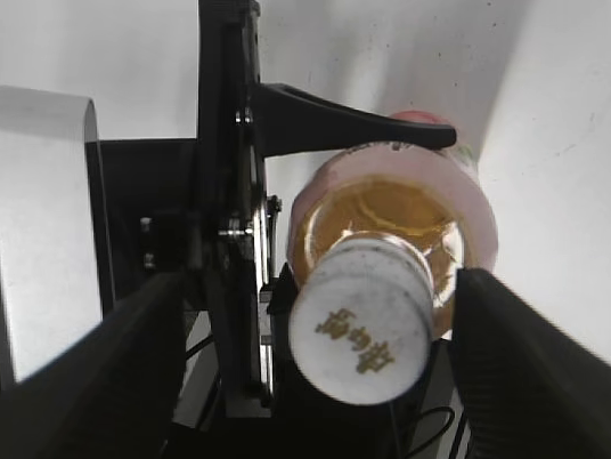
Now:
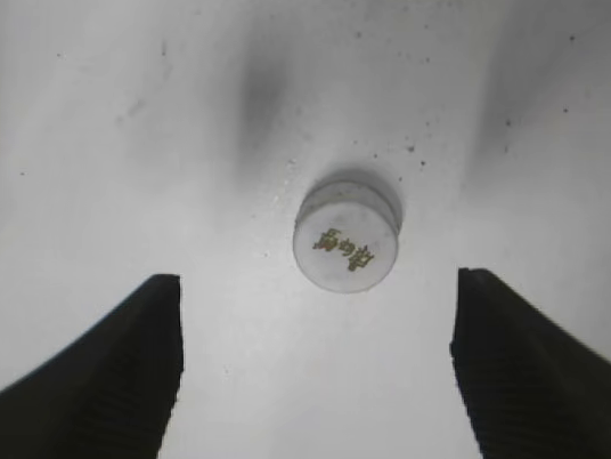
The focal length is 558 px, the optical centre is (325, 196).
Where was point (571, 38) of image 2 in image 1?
out of view
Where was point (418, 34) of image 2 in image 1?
out of view
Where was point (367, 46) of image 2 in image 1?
out of view
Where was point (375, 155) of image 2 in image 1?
out of view
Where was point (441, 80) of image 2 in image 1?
out of view
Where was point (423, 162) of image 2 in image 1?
out of view
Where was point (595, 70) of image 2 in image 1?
out of view
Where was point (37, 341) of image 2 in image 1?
hidden
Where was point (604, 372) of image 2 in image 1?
on the gripper
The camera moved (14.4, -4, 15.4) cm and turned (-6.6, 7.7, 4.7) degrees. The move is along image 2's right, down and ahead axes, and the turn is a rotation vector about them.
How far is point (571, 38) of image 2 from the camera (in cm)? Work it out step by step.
Same point in image 1: out of view, so can't triangulate
Estimated depth ≈ 13.8 cm
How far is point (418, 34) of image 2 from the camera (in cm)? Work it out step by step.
Same point in image 1: out of view, so can't triangulate
Estimated depth ≈ 14.2 cm
